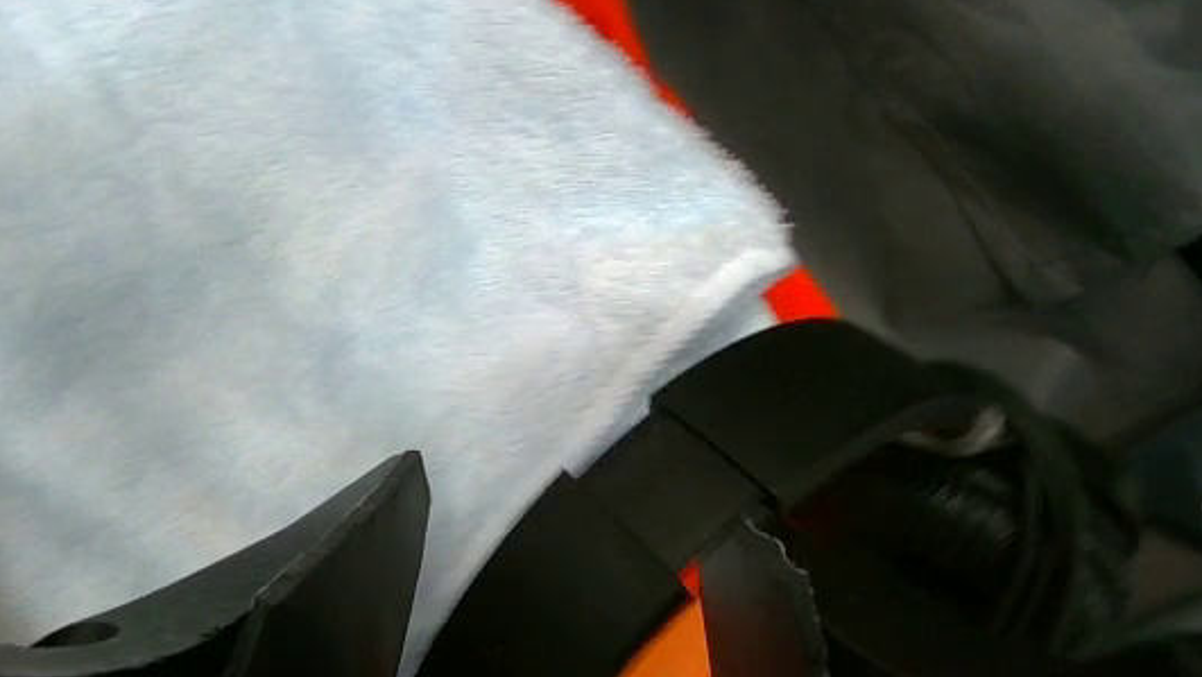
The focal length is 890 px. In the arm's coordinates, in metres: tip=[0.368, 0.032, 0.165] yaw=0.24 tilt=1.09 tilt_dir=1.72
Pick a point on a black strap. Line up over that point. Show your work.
Black strap: pixel (553, 576)
Going straight down, the gripper lands at: (558, 481)
Gap right in the image ≈ -0.002 m
Gap up in the image ≈ -0.015 m
Image right, in the arm's axes = (cos(yaw), sin(yaw)) = (cos(0.24), sin(0.24)) = (0.971, 0.238)
Image up, in the arm's axes = (-sin(yaw), cos(yaw)) = (-0.238, 0.971)
Move = gap right × image right + gap up × image up = -0.002 × (0.971, 0.238) + (-0.015) × (-0.238, 0.971) = (0.002, -0.015) m
Target = tip + move = (0.368, 0.032) + (0.002, -0.015) = (0.370, 0.017) m
Length of the move = √(0.002² + (-0.015)²) = 0.015 m
Lined up before the move (within 0.02 m)? 0.015 < 0.02, so yes
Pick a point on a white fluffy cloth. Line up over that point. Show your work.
White fluffy cloth: pixel (259, 211)
Going straight down, the gripper lands at: (558, 481)
Gap right in the image ≈ -0.056 m
Gap up in the image ≈ 0.051 m
Image right, in the arm's axes = (cos(yaw), sin(yaw)) = (cos(0.24), sin(0.24)) = (0.971, 0.238)
Image up, in the arm's axes = (-sin(yaw), cos(yaw)) = (-0.238, 0.971)
Move = gap right × image right + gap up × image up = -0.056 × (0.971, 0.238) + 0.051 × (-0.238, 0.971) = (-0.067, 0.036) m
Target = tip + move = (0.368, 0.032) + (-0.067, 0.036) = (0.301, 0.068) m
Length of the move = √((-0.067)² + 0.036²) = 0.076 m
Lined up before the move (within 0.02 m)? 0.076 ≥ 0.02, so no
